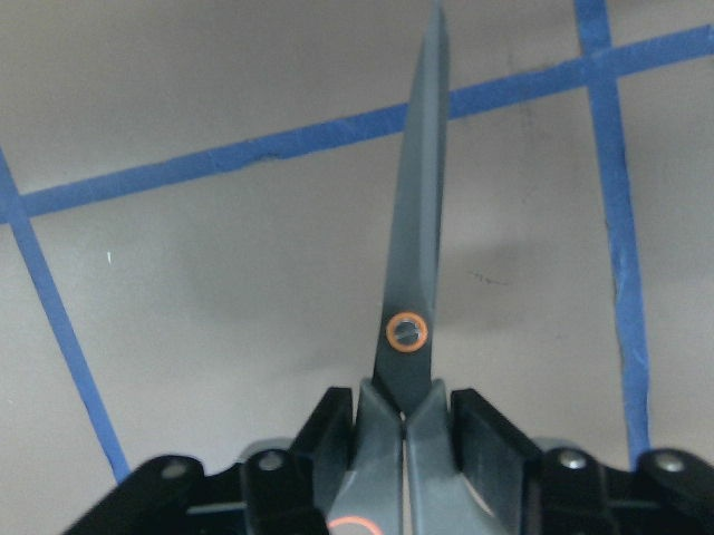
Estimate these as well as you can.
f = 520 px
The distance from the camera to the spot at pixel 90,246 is 22.7 centimetres.
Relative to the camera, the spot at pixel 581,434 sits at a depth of 22.5 centimetres.
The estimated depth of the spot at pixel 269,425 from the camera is 24.0 centimetres.
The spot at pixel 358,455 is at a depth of 13.3 centimetres.
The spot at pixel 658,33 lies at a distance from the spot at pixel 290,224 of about 15.5 centimetres.
